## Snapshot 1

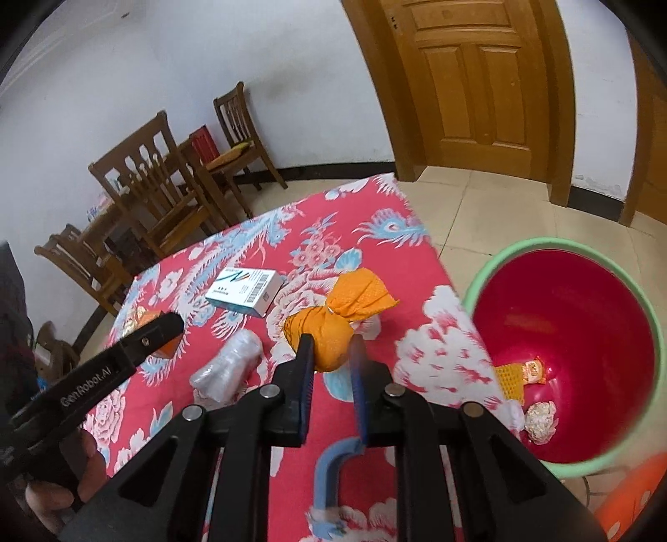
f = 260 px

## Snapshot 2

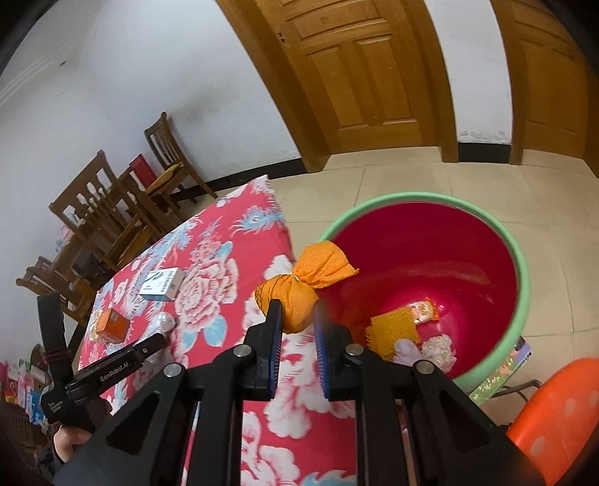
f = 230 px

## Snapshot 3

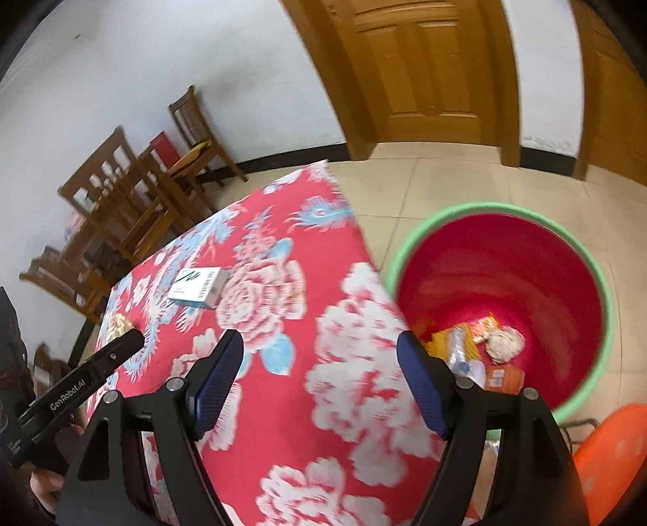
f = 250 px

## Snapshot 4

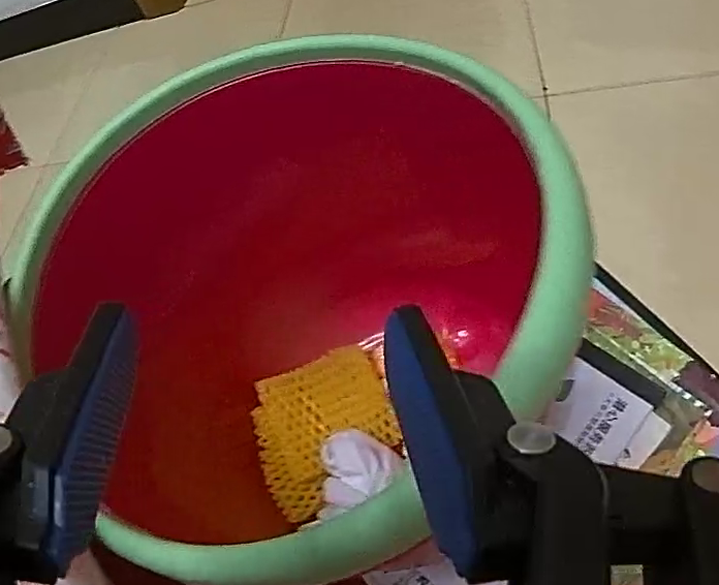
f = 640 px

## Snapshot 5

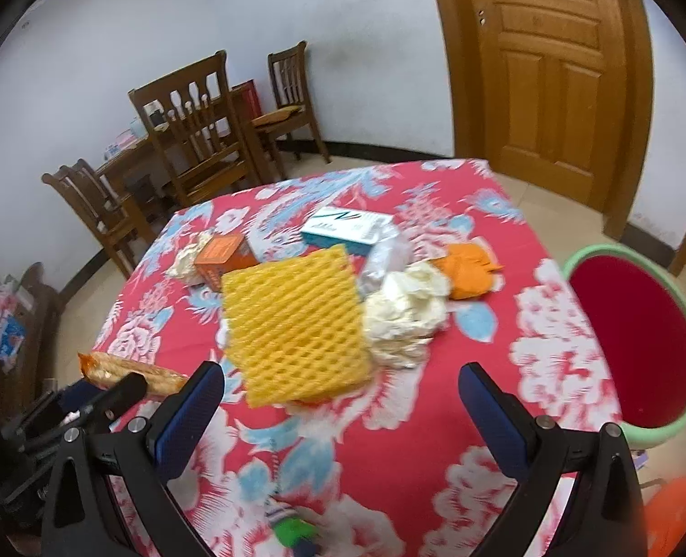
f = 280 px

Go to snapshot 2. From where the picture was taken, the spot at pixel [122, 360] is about 139 millimeters away.
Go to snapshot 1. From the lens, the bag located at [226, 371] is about 190 millimeters away.
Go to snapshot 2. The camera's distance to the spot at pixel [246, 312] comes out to 226 millimeters.
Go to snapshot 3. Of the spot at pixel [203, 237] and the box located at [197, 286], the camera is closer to the box located at [197, 286].
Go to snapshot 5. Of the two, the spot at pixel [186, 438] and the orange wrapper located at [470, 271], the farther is the orange wrapper located at [470, 271].
